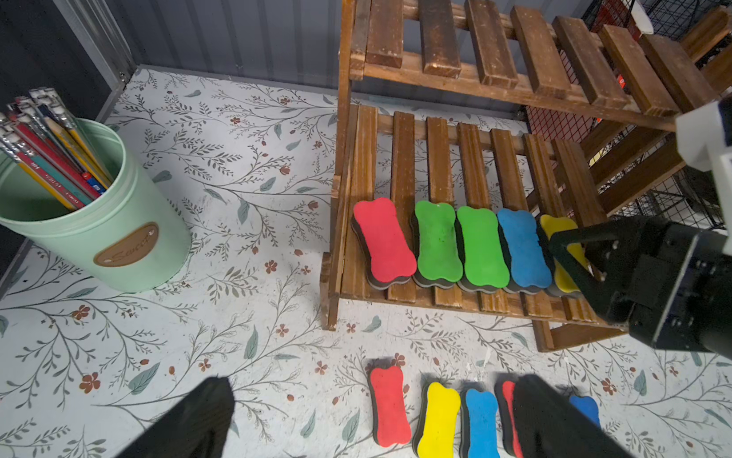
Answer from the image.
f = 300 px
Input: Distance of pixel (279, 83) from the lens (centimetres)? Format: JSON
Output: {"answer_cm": 55}
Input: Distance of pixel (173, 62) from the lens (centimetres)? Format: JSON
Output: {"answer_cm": 56}
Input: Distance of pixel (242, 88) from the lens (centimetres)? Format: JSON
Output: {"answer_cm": 53}
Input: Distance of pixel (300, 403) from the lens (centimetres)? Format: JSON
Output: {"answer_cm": 33}
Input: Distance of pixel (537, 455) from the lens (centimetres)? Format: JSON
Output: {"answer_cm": 8}
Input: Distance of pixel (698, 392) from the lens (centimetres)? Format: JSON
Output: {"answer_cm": 40}
